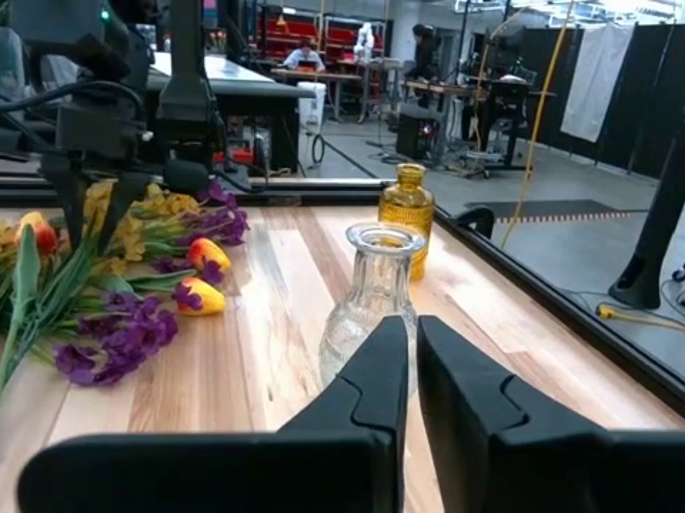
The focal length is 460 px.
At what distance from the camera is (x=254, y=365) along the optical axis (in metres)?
0.356

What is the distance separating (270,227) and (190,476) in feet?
1.894

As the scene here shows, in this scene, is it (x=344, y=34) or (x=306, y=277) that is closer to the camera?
(x=306, y=277)

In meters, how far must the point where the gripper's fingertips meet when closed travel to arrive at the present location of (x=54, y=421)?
0.280

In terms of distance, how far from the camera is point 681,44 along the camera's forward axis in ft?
13.864

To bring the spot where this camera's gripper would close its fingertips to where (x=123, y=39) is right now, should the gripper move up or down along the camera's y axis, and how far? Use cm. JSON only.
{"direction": "up", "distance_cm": 20.1}

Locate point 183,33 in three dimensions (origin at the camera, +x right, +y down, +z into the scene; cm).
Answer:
(-20.4, -28.8, 60.1)

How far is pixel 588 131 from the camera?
482.9cm

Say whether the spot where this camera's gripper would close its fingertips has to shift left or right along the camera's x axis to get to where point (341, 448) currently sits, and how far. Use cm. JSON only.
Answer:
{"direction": "left", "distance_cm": 1.6}

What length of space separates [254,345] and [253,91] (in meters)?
1.234

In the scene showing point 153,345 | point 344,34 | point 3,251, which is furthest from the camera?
point 344,34

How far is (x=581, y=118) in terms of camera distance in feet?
15.902

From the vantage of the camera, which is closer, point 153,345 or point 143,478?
point 143,478

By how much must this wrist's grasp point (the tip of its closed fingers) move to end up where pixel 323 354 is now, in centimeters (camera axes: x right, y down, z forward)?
(-2.9, 4.7, 20.3)

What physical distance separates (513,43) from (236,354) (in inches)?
191.17

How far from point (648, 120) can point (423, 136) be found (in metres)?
2.367

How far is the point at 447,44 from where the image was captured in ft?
15.202

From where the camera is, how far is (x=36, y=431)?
0.932ft

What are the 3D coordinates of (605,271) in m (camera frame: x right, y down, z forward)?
(1.660, 0.095, 2.805)

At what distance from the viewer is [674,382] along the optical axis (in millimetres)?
357

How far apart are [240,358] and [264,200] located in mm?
370

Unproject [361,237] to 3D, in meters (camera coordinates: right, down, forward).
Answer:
(0.012, -0.011, 0.276)

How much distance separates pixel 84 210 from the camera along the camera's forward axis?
1.369ft

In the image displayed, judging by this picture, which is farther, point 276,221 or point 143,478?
point 276,221

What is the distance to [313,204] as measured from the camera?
70.4 centimetres

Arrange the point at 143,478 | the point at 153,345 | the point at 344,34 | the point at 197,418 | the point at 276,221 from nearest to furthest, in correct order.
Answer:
the point at 143,478
the point at 197,418
the point at 153,345
the point at 276,221
the point at 344,34

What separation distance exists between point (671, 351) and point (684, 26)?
12.271 ft
